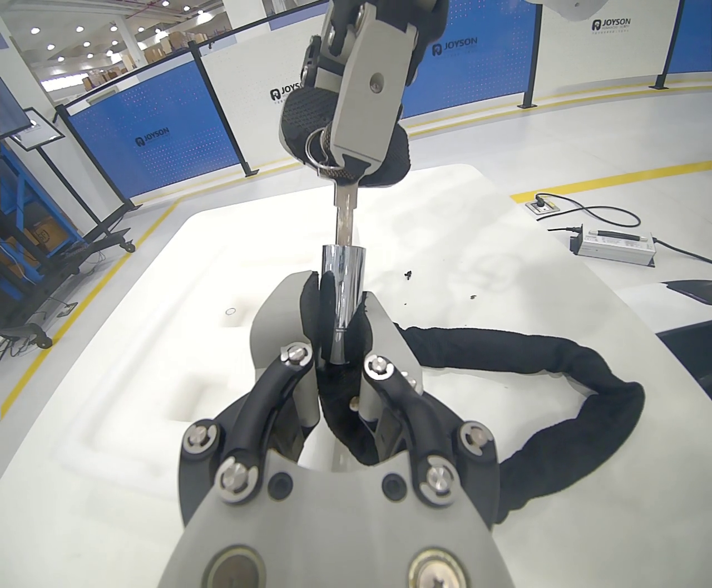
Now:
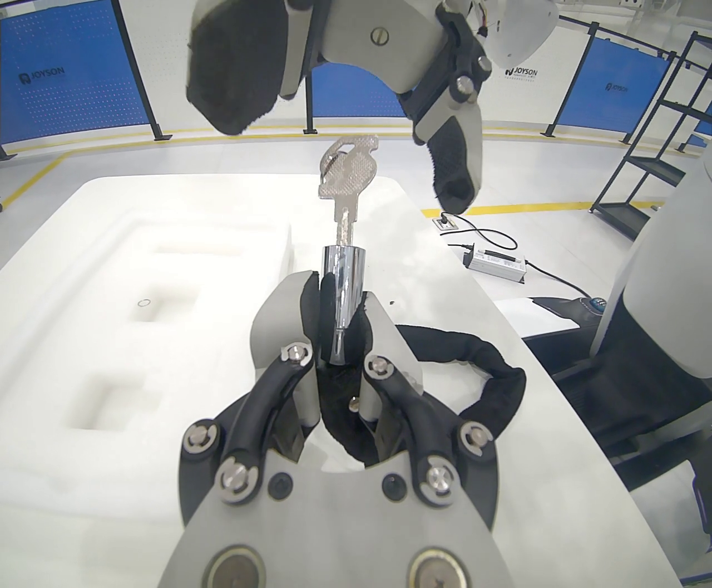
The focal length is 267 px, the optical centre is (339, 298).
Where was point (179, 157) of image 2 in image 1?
[265, 187]
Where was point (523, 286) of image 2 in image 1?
[653, 270]
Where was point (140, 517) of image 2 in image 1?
hidden
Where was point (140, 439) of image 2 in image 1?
hidden
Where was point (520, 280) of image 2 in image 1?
[650, 263]
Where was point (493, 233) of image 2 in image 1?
[607, 210]
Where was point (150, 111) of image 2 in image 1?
[239, 152]
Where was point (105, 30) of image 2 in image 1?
[195, 89]
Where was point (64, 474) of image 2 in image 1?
[161, 460]
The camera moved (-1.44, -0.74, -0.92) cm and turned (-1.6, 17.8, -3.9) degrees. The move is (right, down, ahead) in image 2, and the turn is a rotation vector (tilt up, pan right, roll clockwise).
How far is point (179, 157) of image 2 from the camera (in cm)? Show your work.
Same point in image 1: (265, 187)
Lens distortion: small
Corrected for the turn = (265, 187) rotated by (1.6, -17.8, 3.9) degrees = (172, 152)
Disparity in x = 172 − 179 = -7 px, too small to triangulate
Depth by eye ≈ 208.9 cm
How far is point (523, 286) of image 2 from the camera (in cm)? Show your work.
Same point in image 1: (653, 270)
Lens distortion: too large to triangulate
Depth by eye ≈ 121.2 cm
